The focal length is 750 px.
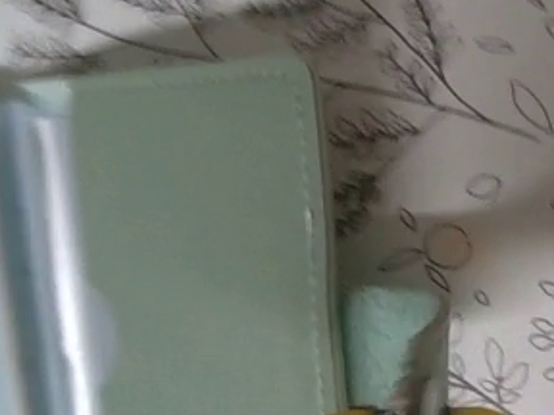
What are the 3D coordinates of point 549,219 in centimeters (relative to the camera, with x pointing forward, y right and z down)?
(13.3, 5.0, 0.2)

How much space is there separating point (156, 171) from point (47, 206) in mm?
38

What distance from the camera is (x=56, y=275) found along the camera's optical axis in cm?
17.1

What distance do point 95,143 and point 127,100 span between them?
0.011 meters

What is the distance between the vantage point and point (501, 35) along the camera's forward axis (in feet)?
0.428

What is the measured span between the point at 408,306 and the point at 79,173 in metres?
0.068

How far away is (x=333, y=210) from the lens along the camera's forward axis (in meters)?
0.148

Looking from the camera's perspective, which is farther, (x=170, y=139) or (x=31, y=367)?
(x=31, y=367)

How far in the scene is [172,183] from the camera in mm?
143

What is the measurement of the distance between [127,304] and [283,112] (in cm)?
5.2

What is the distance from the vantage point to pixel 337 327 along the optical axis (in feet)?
0.459

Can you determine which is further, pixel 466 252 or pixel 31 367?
pixel 31 367

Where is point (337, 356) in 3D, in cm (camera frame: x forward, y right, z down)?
(13.9, 1.1, 2.7)

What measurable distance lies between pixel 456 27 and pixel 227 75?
42mm

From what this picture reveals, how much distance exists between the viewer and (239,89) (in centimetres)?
13.4

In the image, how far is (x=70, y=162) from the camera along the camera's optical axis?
0.164 meters

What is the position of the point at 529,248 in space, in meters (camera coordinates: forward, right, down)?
(0.136, 0.047, 0.008)

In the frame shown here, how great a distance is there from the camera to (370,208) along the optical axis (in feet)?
0.482

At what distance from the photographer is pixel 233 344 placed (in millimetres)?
145

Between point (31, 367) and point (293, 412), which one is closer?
point (293, 412)

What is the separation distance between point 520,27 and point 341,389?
0.242ft
